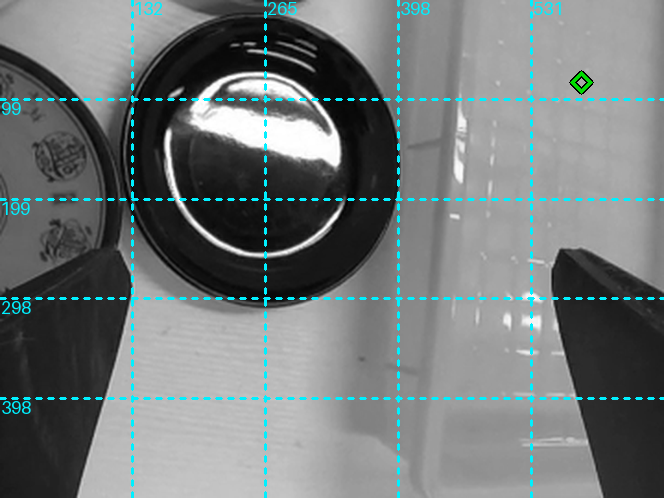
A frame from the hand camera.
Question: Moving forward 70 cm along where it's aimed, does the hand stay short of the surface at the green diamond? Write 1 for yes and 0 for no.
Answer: 0

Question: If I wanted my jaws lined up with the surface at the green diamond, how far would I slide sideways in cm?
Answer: Just about 15.6 cm to the right.

